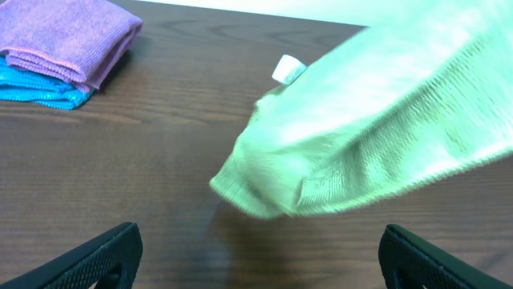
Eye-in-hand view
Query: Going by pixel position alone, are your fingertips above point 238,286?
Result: yes
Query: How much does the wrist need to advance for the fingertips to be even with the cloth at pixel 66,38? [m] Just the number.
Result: 0.234
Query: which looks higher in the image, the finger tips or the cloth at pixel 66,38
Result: the cloth at pixel 66,38
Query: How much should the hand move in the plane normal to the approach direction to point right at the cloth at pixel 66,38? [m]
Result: 0.210 left / 0.052 up
